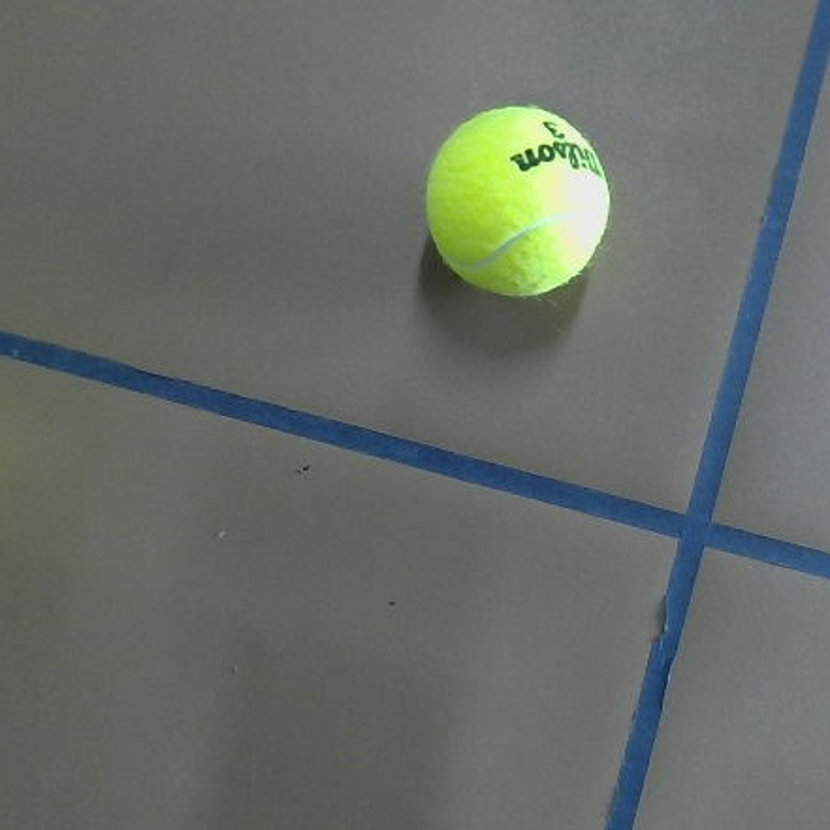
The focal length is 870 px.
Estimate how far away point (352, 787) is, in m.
0.345
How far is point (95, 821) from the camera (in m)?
0.345
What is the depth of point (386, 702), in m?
0.347
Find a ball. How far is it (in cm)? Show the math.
Location: (516, 183)
Edges: (517, 106), (517, 296)
Size in the image = 296 - 106 = 190 px
Physical size ≈ 6.6 cm
Distance = focal length · physical size / size in the image = 870 · 6.6 / 190 = 30.2 cm
